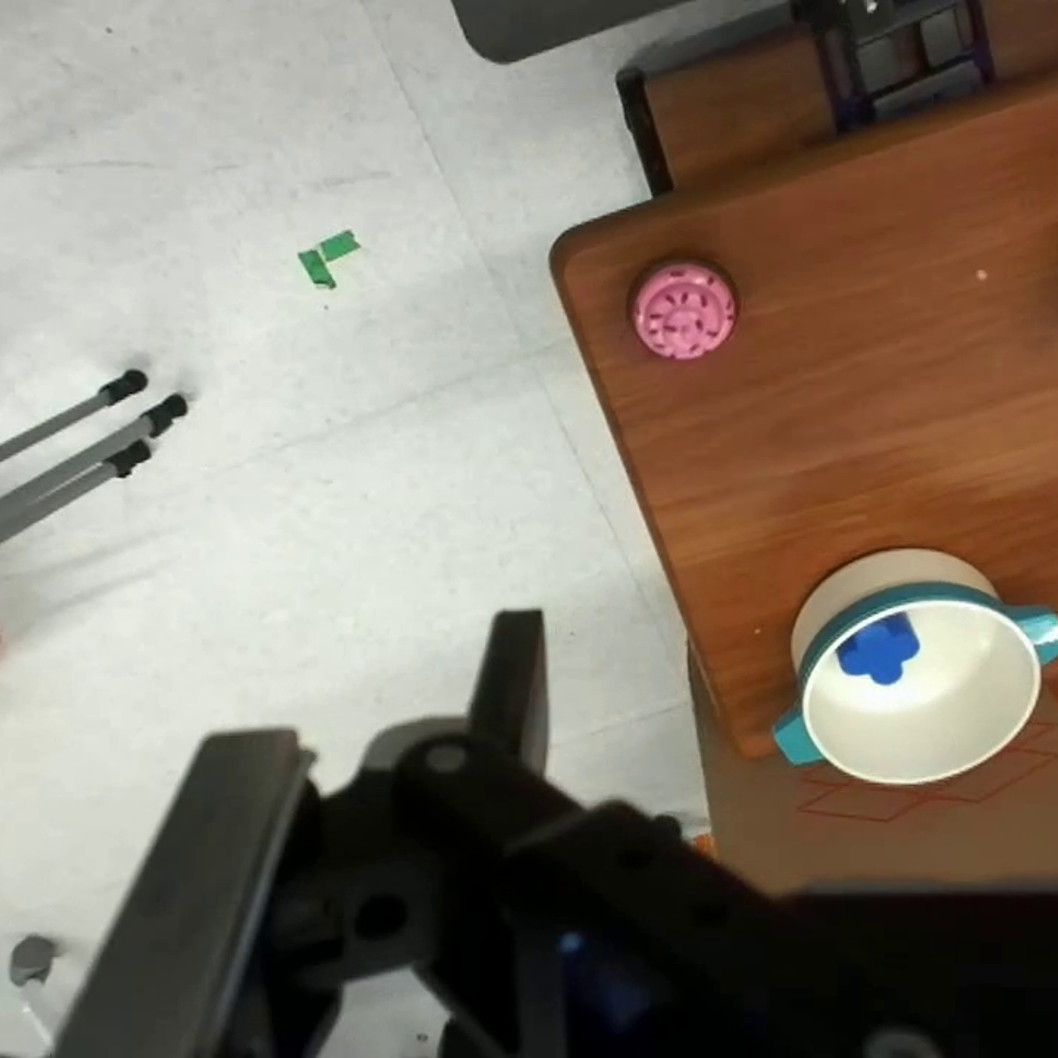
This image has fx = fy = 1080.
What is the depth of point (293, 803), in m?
0.10
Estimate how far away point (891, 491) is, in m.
0.58
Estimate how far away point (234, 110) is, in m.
1.16
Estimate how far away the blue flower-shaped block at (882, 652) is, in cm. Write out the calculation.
Physical size ≈ 4.3 cm
Endpoints: (844, 670), (916, 637)
Size in the image = √((916 - 844)² + (670 - 637)²) = 79 px
Distance = focal length · physical size / size in the image = 1080 · 4.3 / 79 = 58.8 cm
